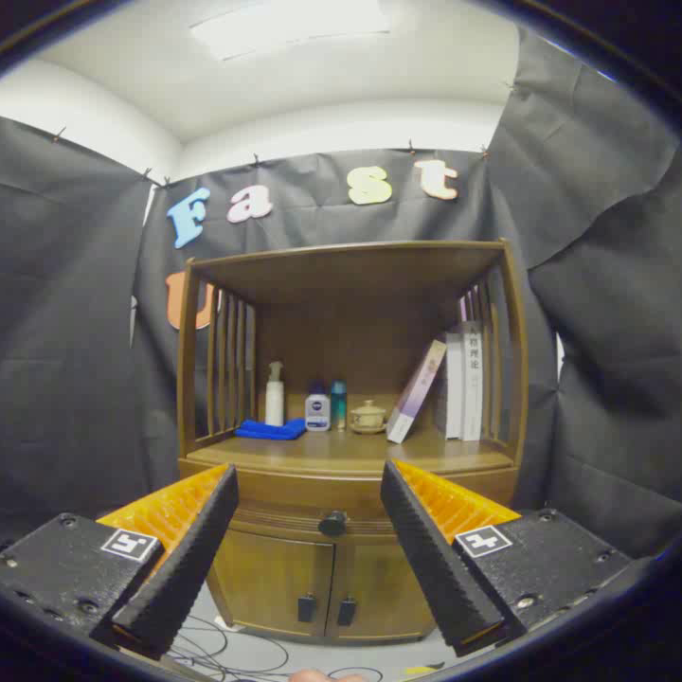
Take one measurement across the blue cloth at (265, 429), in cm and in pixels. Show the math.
True size ≈ 15.8 cm
Opposite edges: (236, 430), (304, 429)
Size in pixels = √((304 − 236)² + (430 − 429)²) = 68 px
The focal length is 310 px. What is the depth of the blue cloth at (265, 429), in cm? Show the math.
Distance = focal length × true size / size in pixels = 310 × 15.8 / 68 = 72.0 cm
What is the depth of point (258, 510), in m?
0.415
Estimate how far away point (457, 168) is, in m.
1.204
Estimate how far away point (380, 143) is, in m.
1.438
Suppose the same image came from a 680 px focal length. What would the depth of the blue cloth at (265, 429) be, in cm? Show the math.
Distance = focal length × true size / size in pixels = 680 × 15.8 / 68 = 158.0 cm
